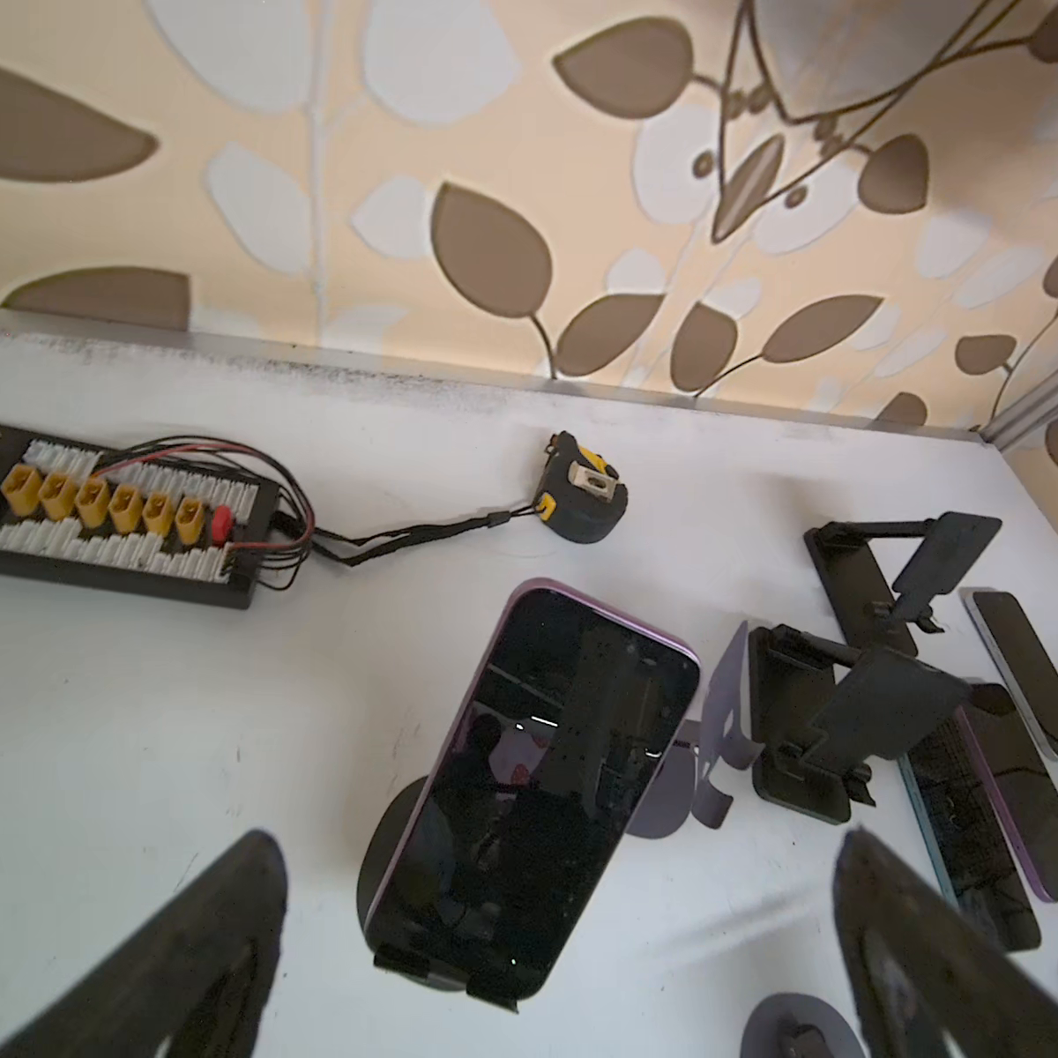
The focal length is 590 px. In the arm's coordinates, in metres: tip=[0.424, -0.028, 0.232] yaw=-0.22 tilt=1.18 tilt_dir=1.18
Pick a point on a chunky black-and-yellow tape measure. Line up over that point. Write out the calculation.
Chunky black-and-yellow tape measure: pixel (584, 495)
Where the gripper would land: (386, 965)
Offset right in the picture ≈ 0.091 m
Offset up in the picture ≈ 0.248 m
Picture right, in the arm's axes = (cos(yaw), sin(yaw)) = (cos(-0.22), sin(-0.22)) = (0.976, -0.218)
Picture up, in the arm's axes = (-sin(yaw), cos(yaw)) = (0.218, 0.976)
Move = offset right × picture right + offset up × picture up = 0.091 × (0.976, -0.218) + 0.248 × (0.218, 0.976) = (0.143, 0.222) m
Target = tip + move = (0.424, -0.028) + (0.143, 0.222) = (0.567, 0.194) m
Length of the move = √(0.143² + 0.222²) = 0.264 m
Already lined up (within 0.02 m)? 0.264 ≥ 0.02, so no
